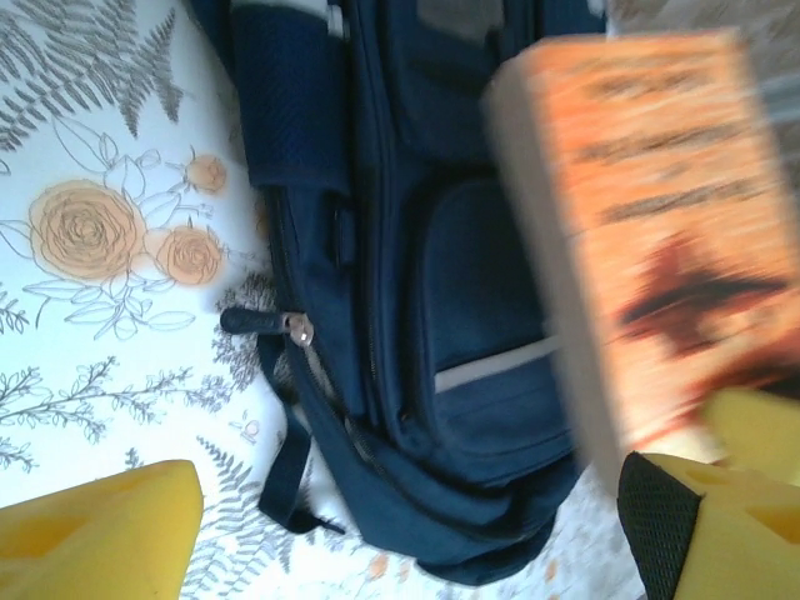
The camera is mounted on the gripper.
Q: to point at the book at pixel <656, 213> how must the gripper move in left right and up down
I need it in cm.
A: Right 9.2 centimetres, up 2.2 centimetres
Q: sideways move needed to align with the bag at pixel <425, 288> in cm?
A: Right 0.8 centimetres
Q: In the direction the gripper is pointing, how far off is the book at pixel <656, 213> in cm?
A: 10.8 centimetres
Q: depth of the bag at pixel <425, 288>
I need it in cm.
A: 23.6 centimetres
